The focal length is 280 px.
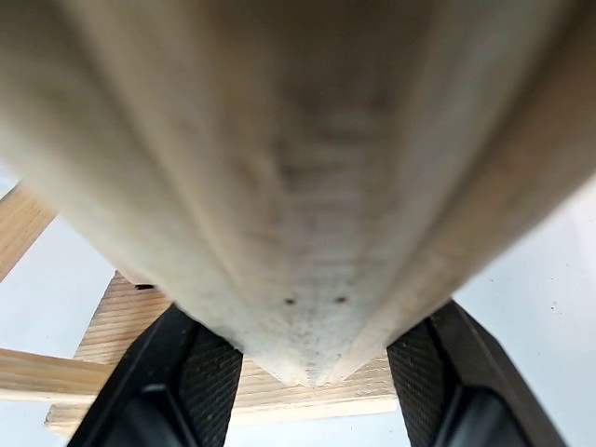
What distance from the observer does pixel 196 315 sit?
62 mm

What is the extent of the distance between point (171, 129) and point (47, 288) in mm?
343

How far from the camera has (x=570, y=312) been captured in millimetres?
195

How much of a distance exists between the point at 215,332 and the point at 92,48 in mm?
57

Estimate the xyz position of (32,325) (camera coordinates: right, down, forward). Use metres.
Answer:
(-0.245, 0.075, 0.249)

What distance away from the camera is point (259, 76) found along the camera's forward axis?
0.030 meters

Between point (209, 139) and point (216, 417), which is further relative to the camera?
point (216, 417)

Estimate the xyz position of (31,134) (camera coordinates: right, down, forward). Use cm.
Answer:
(-3.4, -1.3, 3.4)

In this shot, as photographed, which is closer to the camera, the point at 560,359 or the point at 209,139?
the point at 209,139

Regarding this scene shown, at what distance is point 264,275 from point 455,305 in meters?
0.045

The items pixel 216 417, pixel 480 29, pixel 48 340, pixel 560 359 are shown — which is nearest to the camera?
pixel 480 29

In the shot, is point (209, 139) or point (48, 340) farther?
point (48, 340)

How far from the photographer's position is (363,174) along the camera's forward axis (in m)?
0.035

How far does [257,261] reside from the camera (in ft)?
0.150

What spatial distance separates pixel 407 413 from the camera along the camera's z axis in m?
0.072

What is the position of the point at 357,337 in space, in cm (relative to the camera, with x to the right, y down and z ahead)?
(1.1, 2.2, 6.5)

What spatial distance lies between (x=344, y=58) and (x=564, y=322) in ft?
0.813

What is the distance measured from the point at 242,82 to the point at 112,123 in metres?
0.016

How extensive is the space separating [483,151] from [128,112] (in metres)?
0.042

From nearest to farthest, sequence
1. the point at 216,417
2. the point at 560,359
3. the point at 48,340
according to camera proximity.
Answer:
the point at 216,417 → the point at 560,359 → the point at 48,340

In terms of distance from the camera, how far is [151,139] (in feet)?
0.110

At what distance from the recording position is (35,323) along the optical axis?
9.85 inches

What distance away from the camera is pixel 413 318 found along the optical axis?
2.47 inches
